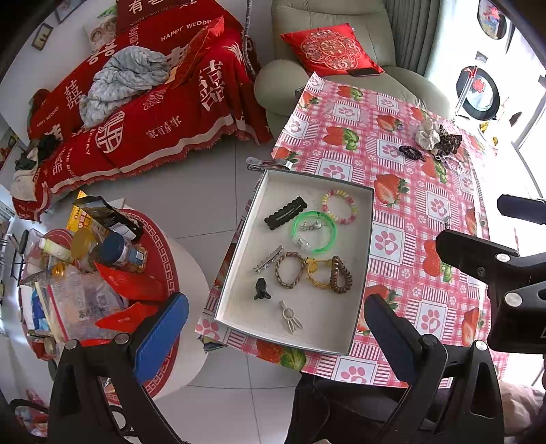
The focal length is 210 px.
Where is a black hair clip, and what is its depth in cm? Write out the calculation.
Location: (286, 212)
Edge pixels: (267, 225), (304, 201)
Span in pixels = √((304 - 267)² + (225 - 201)²) = 44 px
Physical span ≈ 8.2 cm
Depth = focal length × physical span / span in pixels = 210 × 8.2 / 44 = 39.1 cm
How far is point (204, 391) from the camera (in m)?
0.73
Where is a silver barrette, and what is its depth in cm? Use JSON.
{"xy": [268, 259], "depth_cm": 35.0}
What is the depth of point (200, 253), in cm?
96.7
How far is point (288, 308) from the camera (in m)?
0.32
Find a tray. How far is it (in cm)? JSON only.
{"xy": [239, 260], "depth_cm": 35.6}
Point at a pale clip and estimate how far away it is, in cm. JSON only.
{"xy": [290, 316], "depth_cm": 31.6}
